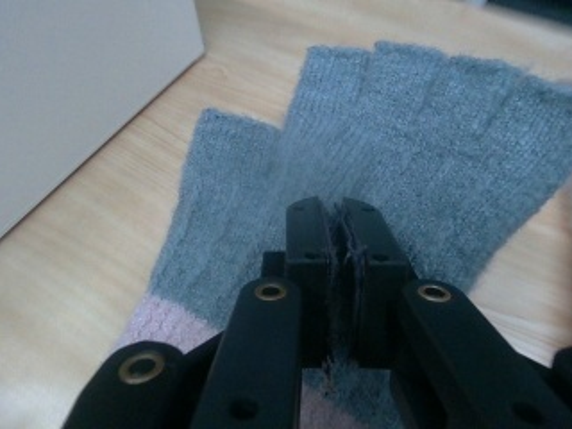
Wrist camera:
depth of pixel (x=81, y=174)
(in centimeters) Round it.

I'd estimate 25 cm.

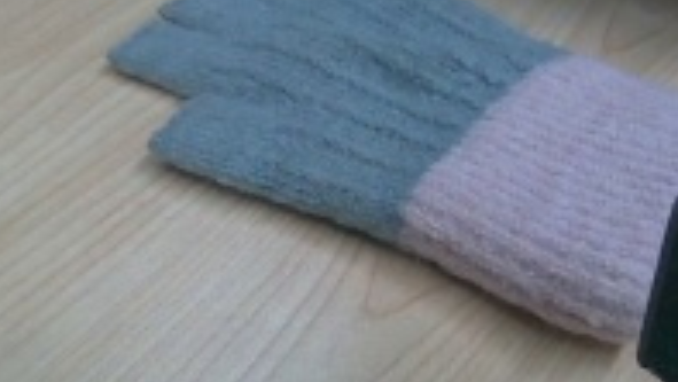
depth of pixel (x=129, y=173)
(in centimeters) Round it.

I'd estimate 18 cm.

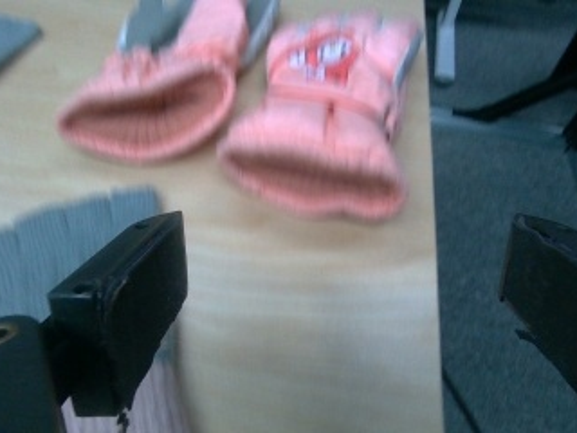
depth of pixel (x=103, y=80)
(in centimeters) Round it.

I'd estimate 22 cm.

